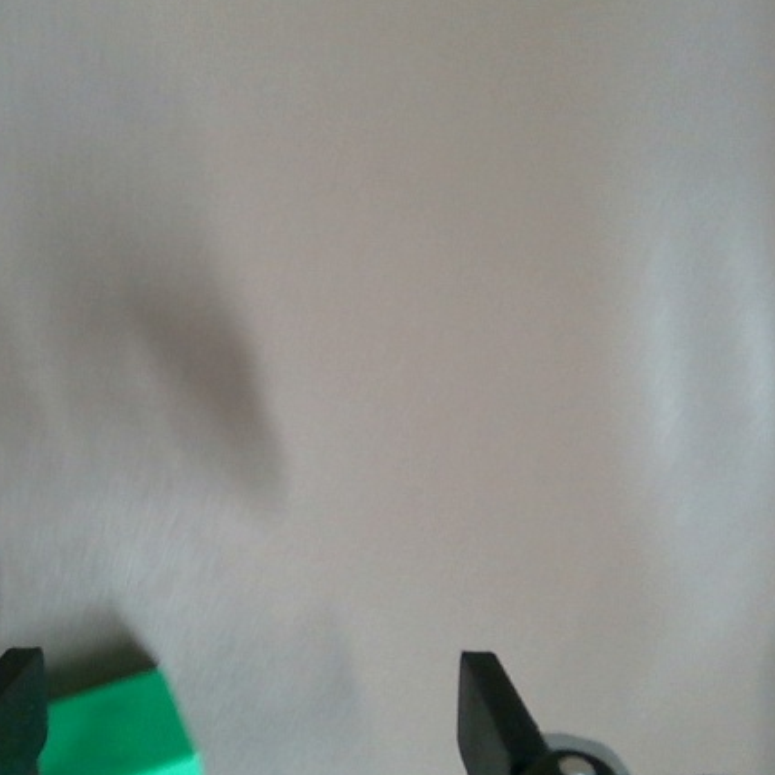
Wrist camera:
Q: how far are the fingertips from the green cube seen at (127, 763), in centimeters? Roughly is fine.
3 centimeters
